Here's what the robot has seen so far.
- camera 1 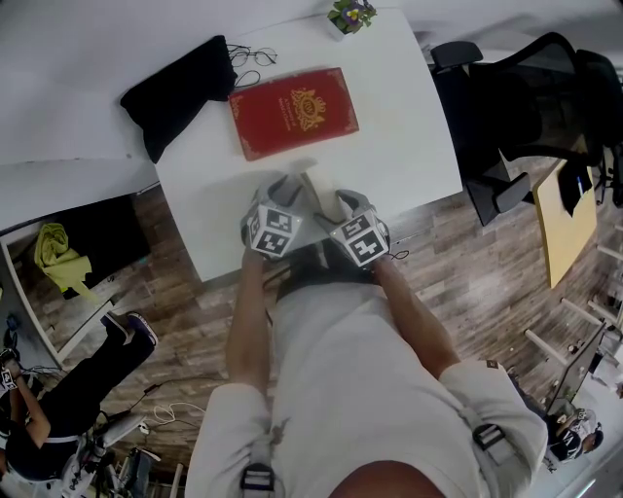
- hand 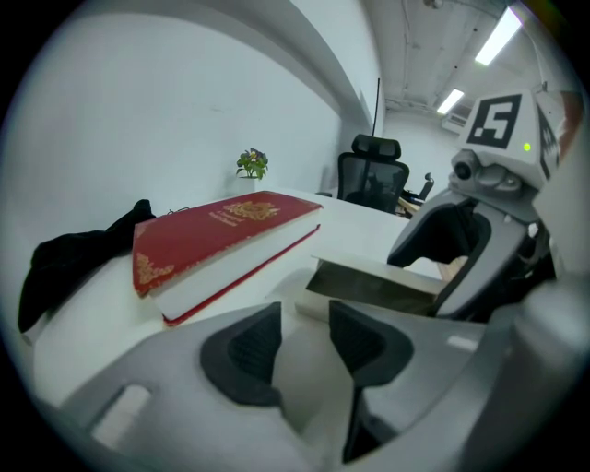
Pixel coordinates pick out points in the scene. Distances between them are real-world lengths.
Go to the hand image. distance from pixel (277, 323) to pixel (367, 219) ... 34.2 centimeters
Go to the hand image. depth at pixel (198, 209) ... 20.1 centimeters
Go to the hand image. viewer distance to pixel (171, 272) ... 7.8 centimeters
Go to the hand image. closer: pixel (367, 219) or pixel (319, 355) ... pixel (319, 355)
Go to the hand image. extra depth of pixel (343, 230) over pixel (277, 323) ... 19.4 centimeters
